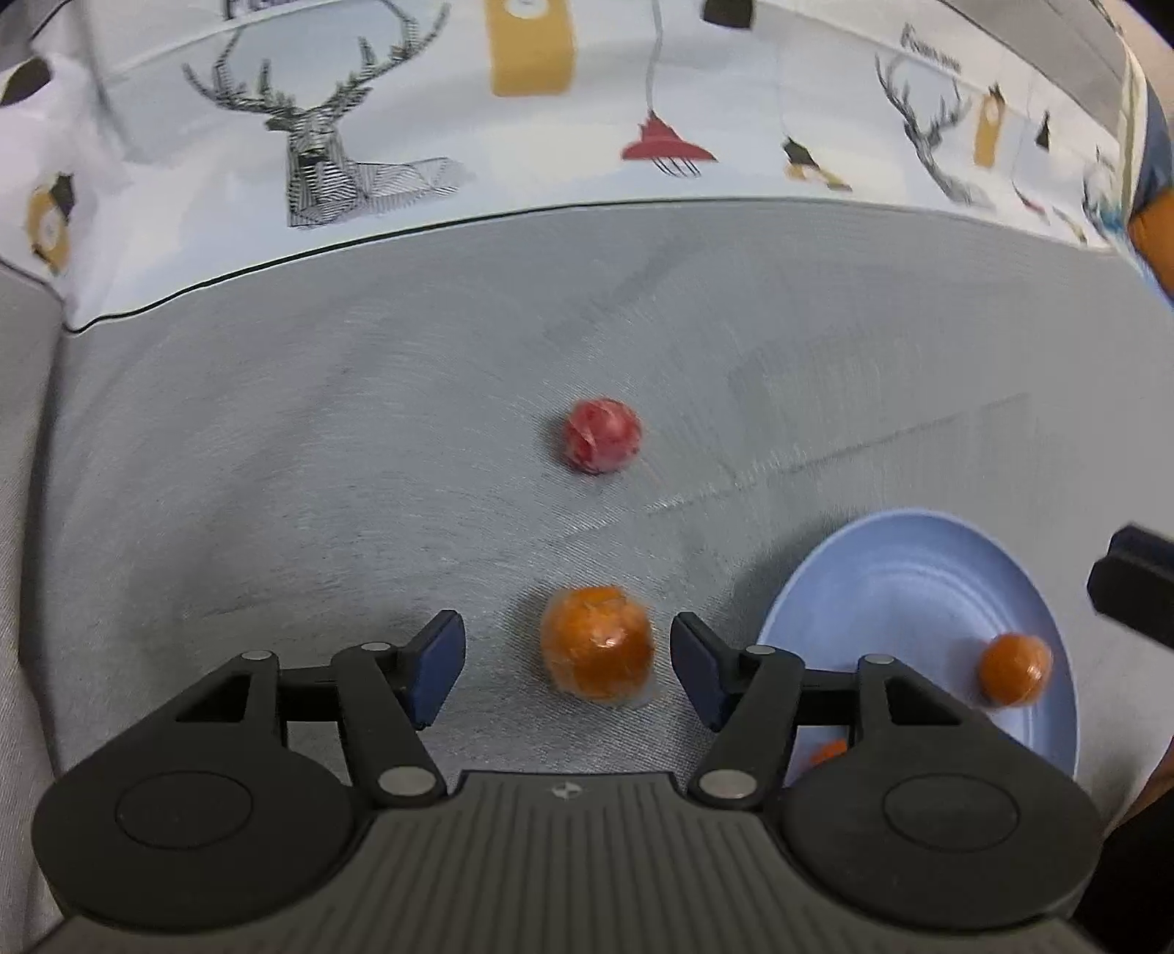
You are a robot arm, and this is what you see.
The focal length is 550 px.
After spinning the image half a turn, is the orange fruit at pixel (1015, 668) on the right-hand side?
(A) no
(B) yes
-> (A) no
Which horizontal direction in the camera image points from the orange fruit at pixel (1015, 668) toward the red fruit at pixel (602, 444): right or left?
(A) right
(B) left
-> (B) left
